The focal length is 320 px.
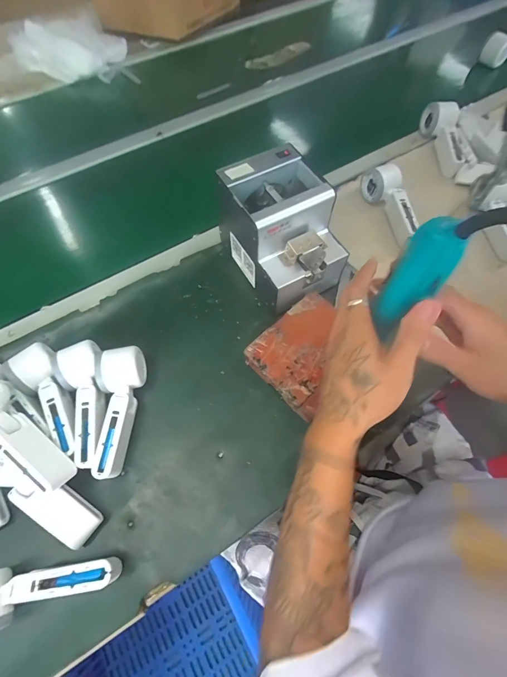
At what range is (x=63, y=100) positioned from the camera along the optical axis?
84.5cm

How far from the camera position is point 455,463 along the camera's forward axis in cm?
53.6

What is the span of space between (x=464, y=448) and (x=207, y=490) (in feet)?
1.616

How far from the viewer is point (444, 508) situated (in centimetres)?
38.8

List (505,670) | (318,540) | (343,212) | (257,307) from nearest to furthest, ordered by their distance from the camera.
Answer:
(505,670) → (318,540) → (257,307) → (343,212)

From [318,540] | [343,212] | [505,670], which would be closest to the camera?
[505,670]

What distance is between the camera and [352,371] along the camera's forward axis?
28.3cm

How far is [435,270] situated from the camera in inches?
10.32

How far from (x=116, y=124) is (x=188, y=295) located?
73.4 centimetres

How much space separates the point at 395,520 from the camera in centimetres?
44.5

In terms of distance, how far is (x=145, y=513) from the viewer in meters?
0.393

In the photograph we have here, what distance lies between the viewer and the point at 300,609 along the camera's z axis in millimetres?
261

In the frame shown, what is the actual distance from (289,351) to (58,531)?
34.7 centimetres

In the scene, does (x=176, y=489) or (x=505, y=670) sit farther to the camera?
(x=176, y=489)

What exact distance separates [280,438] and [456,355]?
23.7 centimetres

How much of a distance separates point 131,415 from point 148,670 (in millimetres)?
934

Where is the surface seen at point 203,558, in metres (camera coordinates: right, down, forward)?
(-0.059, 0.256, 0.369)

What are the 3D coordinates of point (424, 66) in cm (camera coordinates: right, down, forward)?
(66.6, -106.0, 123.9)

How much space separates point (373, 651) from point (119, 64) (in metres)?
1.249

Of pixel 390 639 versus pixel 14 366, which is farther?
pixel 14 366

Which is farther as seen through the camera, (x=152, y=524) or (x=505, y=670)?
(x=152, y=524)

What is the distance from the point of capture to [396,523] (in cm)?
43.7

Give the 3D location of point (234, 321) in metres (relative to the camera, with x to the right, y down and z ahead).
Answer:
(-0.031, -0.027, 0.510)
